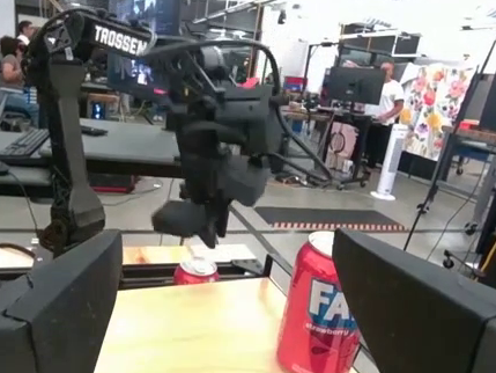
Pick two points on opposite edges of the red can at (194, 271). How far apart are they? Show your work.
True span: about 5.5 cm
Edges: (175, 273), (216, 269)
Span in the image = sqrt((216 - 175)^2 + (273 - 269)^2) = 41 px
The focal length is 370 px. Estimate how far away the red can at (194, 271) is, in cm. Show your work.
Distance from the camera = focal length * true span / span in the image = 370 * 5.5 / 41 = 49.6 cm
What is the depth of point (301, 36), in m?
5.18
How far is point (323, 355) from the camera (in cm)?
29.8
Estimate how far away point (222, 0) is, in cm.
513.6
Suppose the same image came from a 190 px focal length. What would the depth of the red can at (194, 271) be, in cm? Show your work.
Distance from the camera = focal length * true span / span in the image = 190 * 5.5 / 41 = 25.5 cm
